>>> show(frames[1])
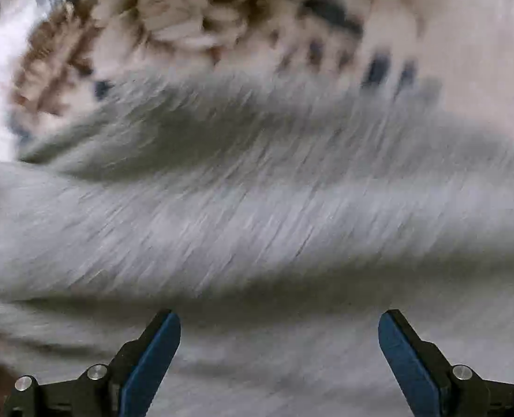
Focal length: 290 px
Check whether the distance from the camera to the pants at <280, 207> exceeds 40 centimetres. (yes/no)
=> no
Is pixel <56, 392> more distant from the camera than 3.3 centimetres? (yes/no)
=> yes
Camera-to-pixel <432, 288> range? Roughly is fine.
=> around 18 centimetres
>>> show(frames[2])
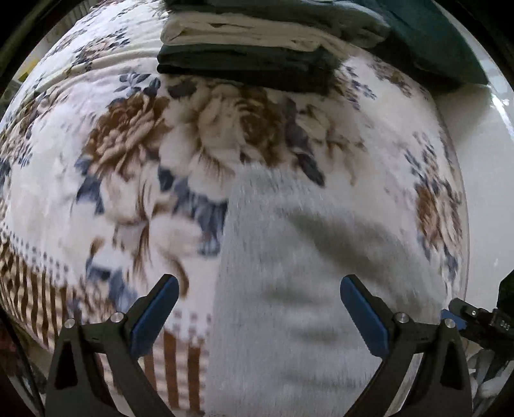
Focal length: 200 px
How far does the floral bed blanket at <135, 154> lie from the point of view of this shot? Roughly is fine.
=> around 19 centimetres
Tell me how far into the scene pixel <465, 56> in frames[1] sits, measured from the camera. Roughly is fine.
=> around 16 centimetres
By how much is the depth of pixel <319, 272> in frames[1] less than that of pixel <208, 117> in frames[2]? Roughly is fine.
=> 3 centimetres
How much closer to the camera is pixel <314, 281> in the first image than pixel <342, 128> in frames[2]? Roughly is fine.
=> 6 centimetres
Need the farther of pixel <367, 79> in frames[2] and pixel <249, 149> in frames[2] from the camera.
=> pixel <367, 79> in frames[2]
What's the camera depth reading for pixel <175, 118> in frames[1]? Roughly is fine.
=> around 19 centimetres
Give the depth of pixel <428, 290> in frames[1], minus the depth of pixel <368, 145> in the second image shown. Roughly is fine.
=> -8 centimetres
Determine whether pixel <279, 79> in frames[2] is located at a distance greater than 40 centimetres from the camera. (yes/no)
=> no
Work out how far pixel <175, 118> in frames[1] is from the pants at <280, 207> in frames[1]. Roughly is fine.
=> around 10 centimetres
